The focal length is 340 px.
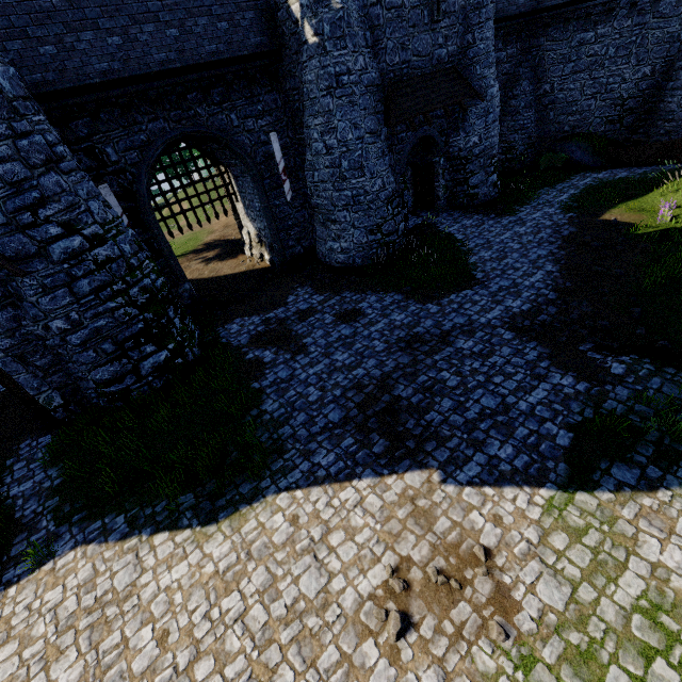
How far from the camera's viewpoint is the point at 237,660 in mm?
5422

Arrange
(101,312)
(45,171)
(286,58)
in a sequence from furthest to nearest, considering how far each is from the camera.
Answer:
(286,58) > (101,312) > (45,171)

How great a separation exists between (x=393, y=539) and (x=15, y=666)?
6948 mm

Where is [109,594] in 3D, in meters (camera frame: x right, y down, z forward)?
(-4.52, 4.93, 6.65)

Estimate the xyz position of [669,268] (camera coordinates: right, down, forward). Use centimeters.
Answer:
(1130, -251, 1172)

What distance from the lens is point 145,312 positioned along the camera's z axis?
1098 centimetres

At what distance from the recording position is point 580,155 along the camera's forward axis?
2145cm

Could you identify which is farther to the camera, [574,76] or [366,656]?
[574,76]

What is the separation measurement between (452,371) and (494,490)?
3.51 metres

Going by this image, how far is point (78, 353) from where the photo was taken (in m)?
10.4

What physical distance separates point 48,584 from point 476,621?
8.37 m

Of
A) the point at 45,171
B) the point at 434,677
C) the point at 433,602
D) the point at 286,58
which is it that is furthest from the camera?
the point at 286,58

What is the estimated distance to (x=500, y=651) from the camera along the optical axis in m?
4.95

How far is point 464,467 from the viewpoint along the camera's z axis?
23.6ft

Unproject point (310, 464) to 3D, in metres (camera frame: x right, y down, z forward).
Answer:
(-0.72, 2.91, 8.06)

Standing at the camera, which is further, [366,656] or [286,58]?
[286,58]

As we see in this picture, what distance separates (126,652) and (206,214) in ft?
55.5

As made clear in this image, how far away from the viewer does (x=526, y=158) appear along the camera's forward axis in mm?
22641

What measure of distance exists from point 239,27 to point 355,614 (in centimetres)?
1791

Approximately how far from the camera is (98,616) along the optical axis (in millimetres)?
6348

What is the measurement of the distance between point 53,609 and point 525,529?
29.7 feet

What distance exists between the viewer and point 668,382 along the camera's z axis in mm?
7887
